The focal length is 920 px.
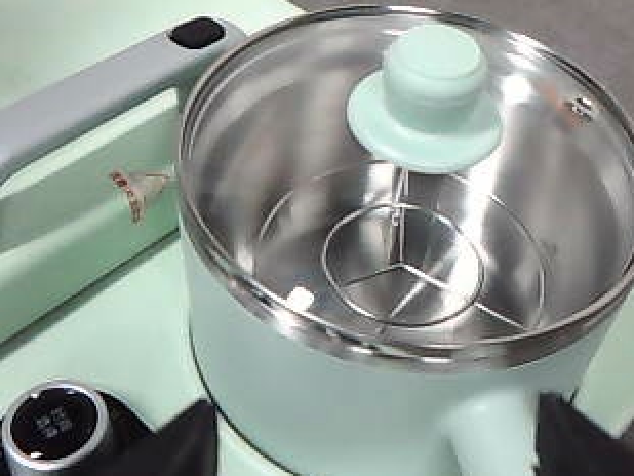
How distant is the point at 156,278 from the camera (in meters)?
0.37

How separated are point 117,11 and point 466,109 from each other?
0.22 metres

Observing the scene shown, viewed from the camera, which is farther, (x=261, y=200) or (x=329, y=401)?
(x=261, y=200)

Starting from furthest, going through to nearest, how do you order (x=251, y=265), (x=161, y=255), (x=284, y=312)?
(x=161, y=255)
(x=251, y=265)
(x=284, y=312)

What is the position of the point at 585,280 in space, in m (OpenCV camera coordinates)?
(0.090, 0.014, 0.306)

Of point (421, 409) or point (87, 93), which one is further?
point (87, 93)

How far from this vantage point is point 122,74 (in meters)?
0.34

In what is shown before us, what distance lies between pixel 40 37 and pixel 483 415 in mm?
266

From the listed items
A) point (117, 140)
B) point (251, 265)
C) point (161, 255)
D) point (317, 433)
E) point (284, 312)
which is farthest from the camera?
point (161, 255)

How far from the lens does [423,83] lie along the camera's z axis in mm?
265

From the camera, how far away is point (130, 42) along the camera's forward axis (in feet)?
1.38

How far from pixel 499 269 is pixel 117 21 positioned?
8.40 inches

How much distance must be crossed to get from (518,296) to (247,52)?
0.431ft

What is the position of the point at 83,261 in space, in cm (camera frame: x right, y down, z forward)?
(-8.7, 0.9, 35.4)

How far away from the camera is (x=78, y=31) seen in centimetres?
42.1

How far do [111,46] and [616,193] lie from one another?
0.23 metres

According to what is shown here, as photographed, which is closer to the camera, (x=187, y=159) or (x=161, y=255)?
(x=187, y=159)

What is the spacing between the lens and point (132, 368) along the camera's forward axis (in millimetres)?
345

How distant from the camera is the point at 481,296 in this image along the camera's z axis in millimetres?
338

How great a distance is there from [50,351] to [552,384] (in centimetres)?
18.2

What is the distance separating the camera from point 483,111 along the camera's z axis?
279 mm

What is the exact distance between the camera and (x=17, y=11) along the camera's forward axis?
0.43 meters

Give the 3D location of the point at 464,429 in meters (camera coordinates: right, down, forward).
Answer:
(0.043, 0.056, 0.271)
